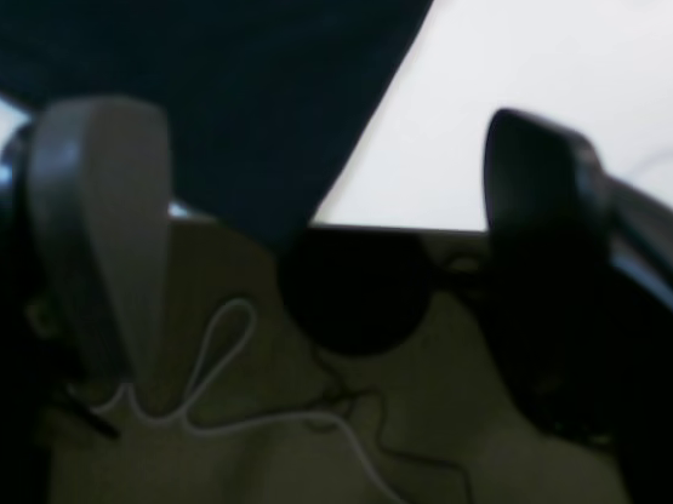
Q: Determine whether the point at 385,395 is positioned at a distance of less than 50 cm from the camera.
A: No
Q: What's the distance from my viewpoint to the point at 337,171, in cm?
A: 21.2 cm
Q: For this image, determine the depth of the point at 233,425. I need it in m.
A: 0.940 m
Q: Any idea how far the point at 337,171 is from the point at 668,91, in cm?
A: 13.1 cm
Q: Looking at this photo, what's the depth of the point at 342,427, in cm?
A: 97.6 cm
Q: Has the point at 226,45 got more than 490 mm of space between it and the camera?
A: No
